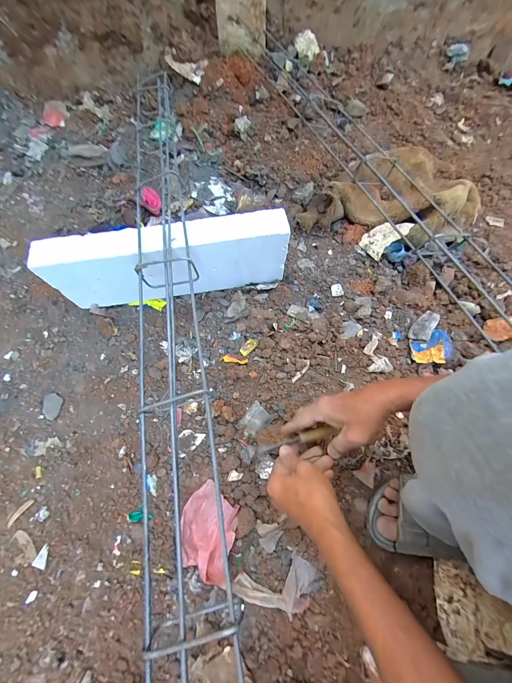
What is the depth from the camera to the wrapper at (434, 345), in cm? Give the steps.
Edges: (409, 346), (453, 346)
True span across the line of sight ≈ 11.1 cm
Span in the image = 453 - 409 = 44 px
Focal length ≈ 260 px
Distance = focal length · true span / span in the image = 260 · 11.1 / 44 = 65.6 cm
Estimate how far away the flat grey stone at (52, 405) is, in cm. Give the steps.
Edges: (52, 392), (52, 421)
True span across the line of sight ≈ 7.1 cm
Span in the image = 421 - 392 = 29 px
Distance = focal length · true span / span in the image = 260 · 7.1 / 29 = 63.7 cm
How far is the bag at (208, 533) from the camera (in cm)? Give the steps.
Edges: (214, 483), (201, 579)
True span across the line of sight ≈ 19.7 cm
Span in the image = √((214 - 201)² + (579 - 483)²) = 97 px
Distance = focal length · true span / span in the image = 260 · 19.7 / 97 = 52.8 cm
